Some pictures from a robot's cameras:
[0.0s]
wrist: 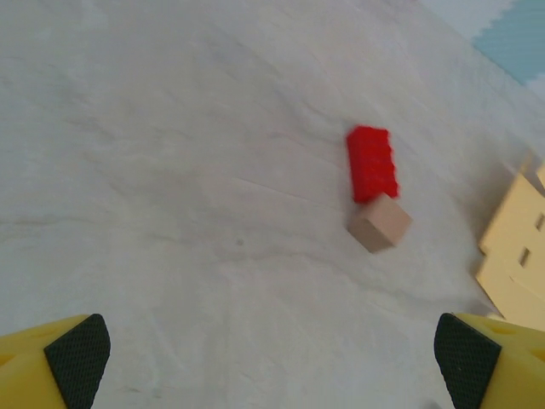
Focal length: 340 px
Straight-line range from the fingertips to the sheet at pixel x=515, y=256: 0.32 meters.
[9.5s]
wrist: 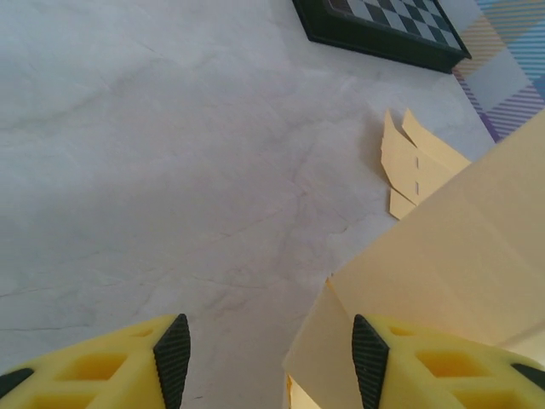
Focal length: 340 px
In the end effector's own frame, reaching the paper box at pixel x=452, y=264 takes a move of 0.06 meters right, 0.01 meters up and 0.01 meters forward.
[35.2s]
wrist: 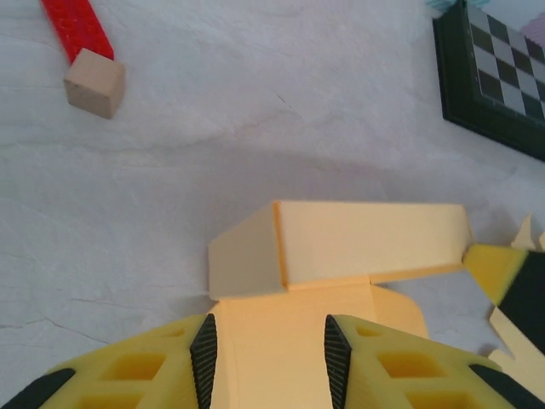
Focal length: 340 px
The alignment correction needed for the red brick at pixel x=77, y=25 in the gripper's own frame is 0.14 meters left and 0.08 meters up.
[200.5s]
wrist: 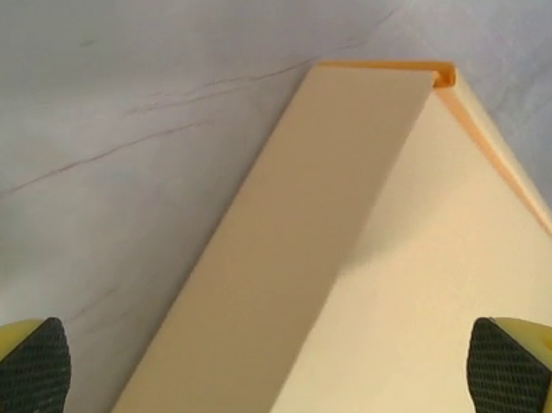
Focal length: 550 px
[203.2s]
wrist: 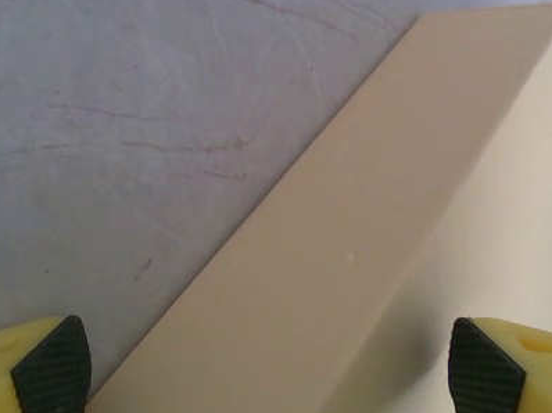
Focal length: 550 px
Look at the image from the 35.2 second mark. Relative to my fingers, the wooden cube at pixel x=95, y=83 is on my left.
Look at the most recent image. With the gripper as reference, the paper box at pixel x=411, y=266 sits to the right.
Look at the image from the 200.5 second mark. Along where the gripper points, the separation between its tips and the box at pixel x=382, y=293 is 0.02 meters.
